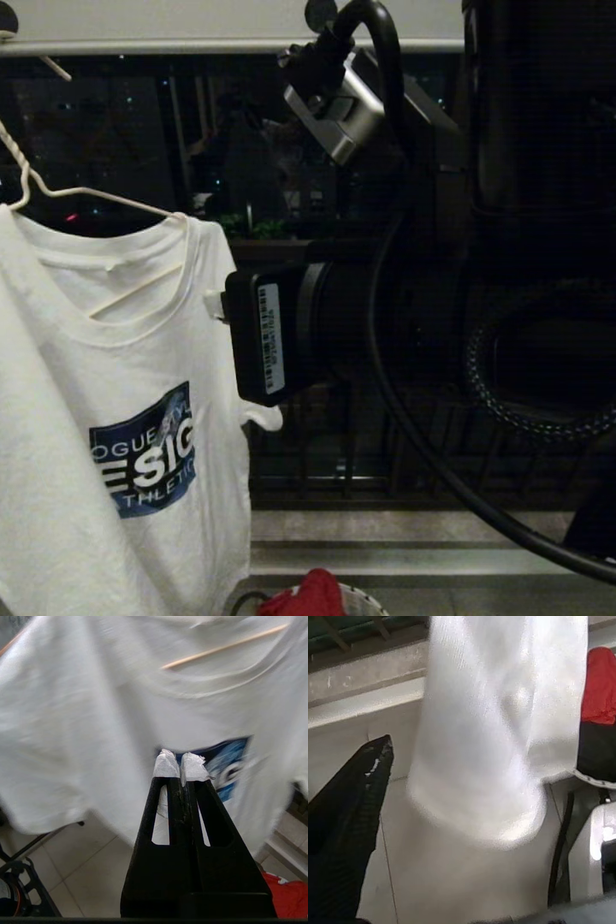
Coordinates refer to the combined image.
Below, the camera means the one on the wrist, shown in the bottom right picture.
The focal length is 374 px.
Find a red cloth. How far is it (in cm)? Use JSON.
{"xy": [603, 686], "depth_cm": 92.4}
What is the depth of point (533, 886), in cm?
114.4
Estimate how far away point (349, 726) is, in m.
1.39
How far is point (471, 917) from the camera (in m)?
1.15
